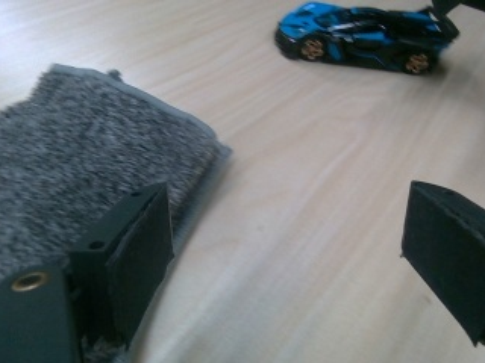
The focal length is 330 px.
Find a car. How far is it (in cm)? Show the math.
Pixel: (366, 37)
Edges: (276, 33), (450, 42)
Span in the image = √((450 − 276)² + (42 − 33)²) = 174 px
Actual span ≈ 14.3 cm
Depth = focal length × actual span / span in the image = 330 × 14.3 / 174 = 27.1 cm
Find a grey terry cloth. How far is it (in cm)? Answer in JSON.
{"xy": [90, 141], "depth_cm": 16.5}
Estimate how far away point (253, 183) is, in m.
0.19
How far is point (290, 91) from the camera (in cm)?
25.6
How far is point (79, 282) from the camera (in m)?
0.07
